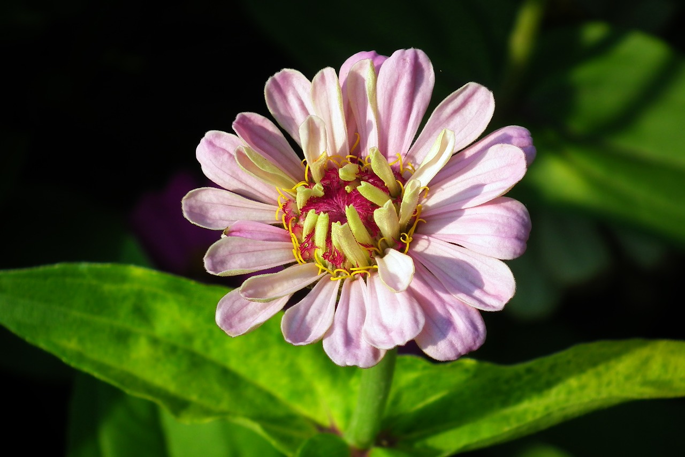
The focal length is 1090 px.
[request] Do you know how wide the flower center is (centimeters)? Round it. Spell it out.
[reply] two centimetres
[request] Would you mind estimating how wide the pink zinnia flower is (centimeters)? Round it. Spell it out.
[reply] six centimetres
